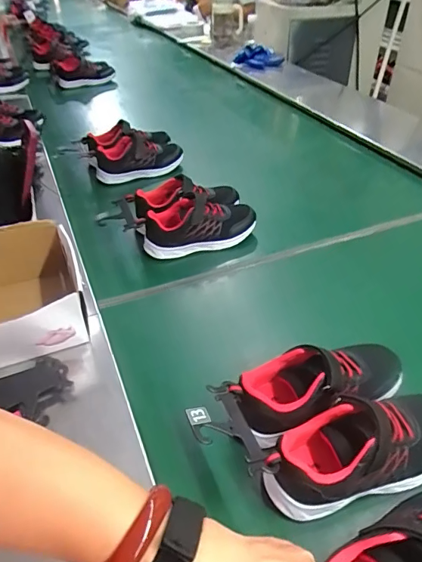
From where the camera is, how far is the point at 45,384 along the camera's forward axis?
501mm

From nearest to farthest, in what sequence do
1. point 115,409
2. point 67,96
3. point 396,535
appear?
point 396,535 → point 115,409 → point 67,96

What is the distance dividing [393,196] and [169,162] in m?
0.563

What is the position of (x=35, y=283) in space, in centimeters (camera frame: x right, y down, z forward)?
(-27.7, 0.4, 67.5)

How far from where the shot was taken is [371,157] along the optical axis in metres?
1.064

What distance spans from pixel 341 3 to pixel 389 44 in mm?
349

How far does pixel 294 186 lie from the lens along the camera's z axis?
1055mm

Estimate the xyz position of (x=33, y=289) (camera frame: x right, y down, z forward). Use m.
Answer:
(-0.281, 0.014, 0.676)

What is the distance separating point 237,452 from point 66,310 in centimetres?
26.5

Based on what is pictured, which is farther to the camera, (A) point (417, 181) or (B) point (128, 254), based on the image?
(A) point (417, 181)

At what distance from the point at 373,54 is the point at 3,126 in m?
1.704

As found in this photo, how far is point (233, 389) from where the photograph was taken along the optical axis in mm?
452

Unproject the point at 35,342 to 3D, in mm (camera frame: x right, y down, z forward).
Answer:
(-218, 77, 531)

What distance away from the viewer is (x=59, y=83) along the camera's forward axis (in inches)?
57.93

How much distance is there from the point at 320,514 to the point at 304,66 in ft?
5.880

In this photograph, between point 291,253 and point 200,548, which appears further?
point 291,253

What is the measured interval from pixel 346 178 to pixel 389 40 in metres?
1.373

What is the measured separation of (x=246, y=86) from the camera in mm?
1779

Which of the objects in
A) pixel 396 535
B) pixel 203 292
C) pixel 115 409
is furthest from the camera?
pixel 203 292

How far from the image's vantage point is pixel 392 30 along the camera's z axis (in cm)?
198.7

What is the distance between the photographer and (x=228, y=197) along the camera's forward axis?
2.737 feet

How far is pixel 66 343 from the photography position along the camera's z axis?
55.8cm

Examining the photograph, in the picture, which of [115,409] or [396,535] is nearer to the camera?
[396,535]
